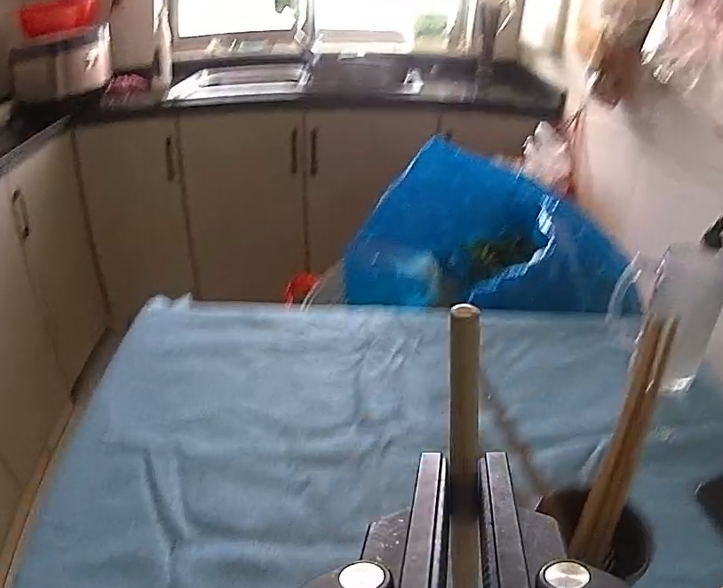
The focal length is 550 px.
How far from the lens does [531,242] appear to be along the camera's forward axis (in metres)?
0.876

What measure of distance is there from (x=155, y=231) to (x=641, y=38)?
142.2 cm

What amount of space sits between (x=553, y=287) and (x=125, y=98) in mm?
1448

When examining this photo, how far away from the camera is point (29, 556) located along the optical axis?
1.176 ft

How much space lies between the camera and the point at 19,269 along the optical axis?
1228 mm

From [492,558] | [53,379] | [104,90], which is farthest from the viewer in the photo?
[104,90]

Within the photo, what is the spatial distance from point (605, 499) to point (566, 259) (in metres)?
0.471

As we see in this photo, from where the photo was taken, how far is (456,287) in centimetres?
89.9

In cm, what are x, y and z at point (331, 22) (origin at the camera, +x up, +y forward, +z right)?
(102.0, 188.7, -14.8)

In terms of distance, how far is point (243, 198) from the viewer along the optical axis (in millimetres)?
1568

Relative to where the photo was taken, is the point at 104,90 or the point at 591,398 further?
the point at 104,90

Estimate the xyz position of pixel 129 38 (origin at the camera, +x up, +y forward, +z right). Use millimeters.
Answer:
(959, 1784, -918)

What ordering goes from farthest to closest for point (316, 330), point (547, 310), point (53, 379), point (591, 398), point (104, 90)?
point (104, 90) → point (53, 379) → point (547, 310) → point (316, 330) → point (591, 398)

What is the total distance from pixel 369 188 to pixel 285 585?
4.245ft

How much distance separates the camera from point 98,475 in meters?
0.439

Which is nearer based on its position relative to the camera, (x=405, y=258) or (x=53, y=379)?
(x=405, y=258)

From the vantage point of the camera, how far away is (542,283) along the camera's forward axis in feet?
2.307

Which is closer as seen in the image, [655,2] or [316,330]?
[316,330]

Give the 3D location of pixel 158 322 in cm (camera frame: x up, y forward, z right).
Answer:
(-3.2, 63.9, -25.1)

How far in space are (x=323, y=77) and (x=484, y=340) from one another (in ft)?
3.953

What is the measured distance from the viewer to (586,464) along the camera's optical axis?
451mm

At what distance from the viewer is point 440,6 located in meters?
1.832

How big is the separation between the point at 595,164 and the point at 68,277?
4.930 ft
